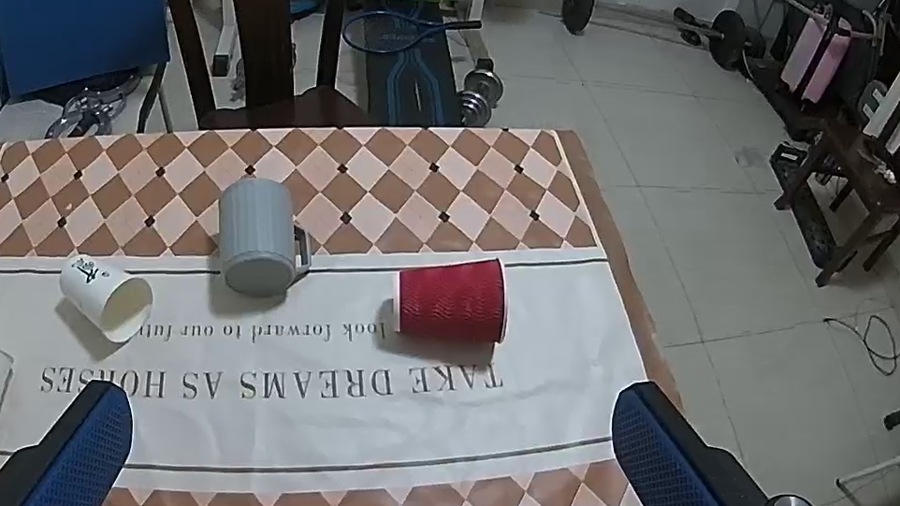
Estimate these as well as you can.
Query: Would a leftward swipe starting at the grey mug, as seen by the camera, head toward the white cup @ (x=113, y=296)?
Result: Yes.
Query: Taking x to grow rightward, would the offset dx = x_object - x_centre for the white cup @ (x=113, y=296) be negative or positive?
Result: Negative.
Query: Suppose the robot picks up the red ribbed paper cup @ (x=441, y=301), then the grey mug. Which way does its hand move between the picks, right or left?
Result: Left.
